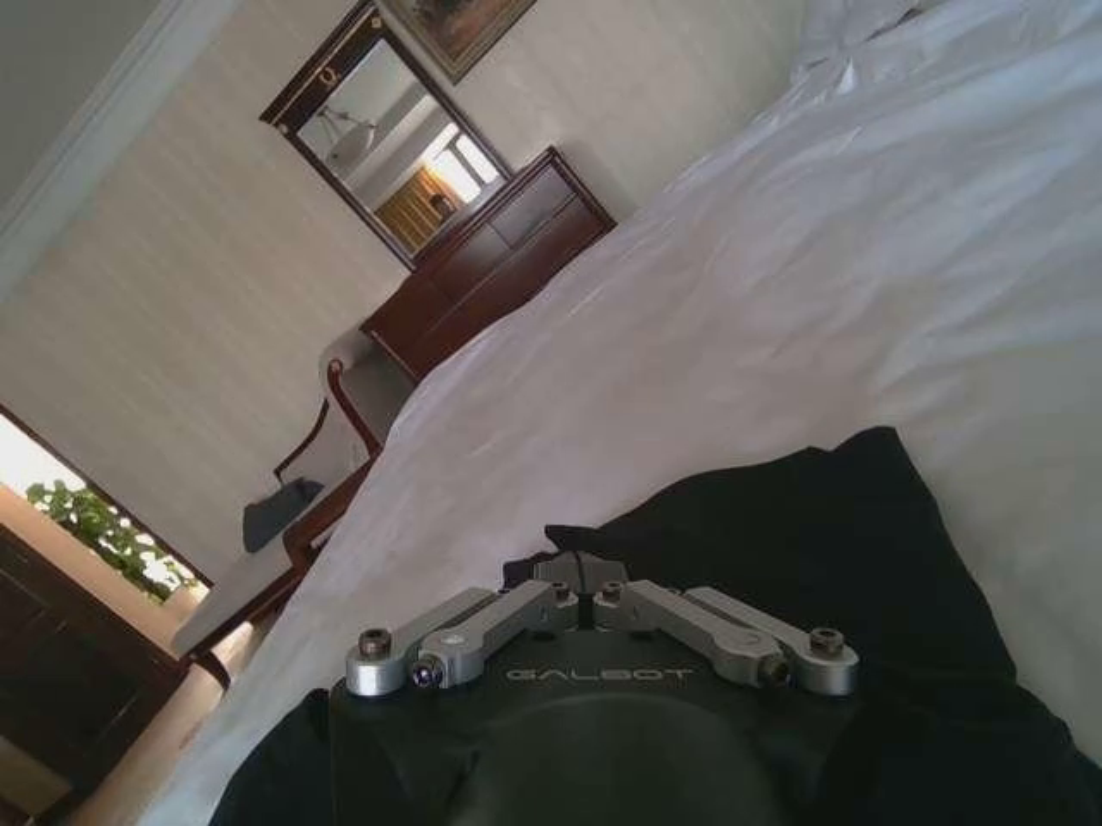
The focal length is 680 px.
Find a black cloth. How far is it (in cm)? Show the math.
Location: (266, 517)
Edges: (243, 535), (311, 481)
Span in the image = sqrt((311 - 243)**2 + (535 - 481)**2) = 87 px
Physical span ~ 45.5 cm
Distance from the camera = focal length * physical span / span in the image = 680 * 45.5 / 87 = 355.6 cm
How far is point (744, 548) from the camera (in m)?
0.28
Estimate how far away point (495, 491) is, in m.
0.57
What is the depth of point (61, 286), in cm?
350.5
